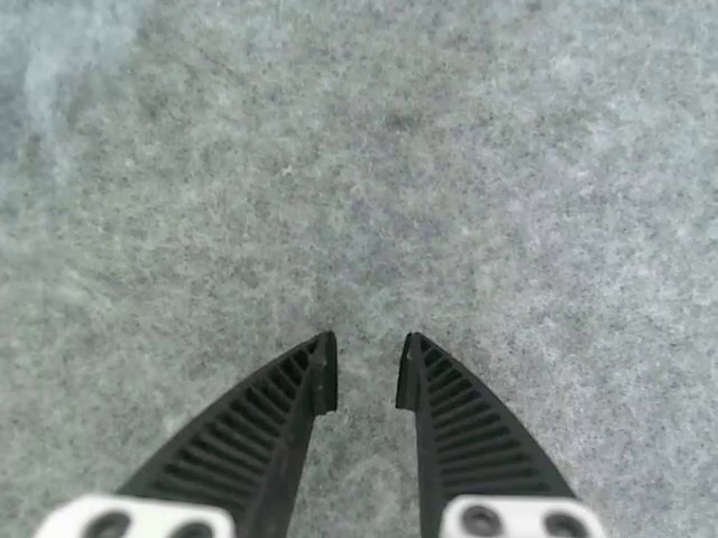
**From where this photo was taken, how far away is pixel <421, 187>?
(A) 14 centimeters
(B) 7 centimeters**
A

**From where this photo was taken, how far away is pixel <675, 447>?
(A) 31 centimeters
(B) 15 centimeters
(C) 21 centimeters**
B

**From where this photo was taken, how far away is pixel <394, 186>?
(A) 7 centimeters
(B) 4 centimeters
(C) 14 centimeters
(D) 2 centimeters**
C

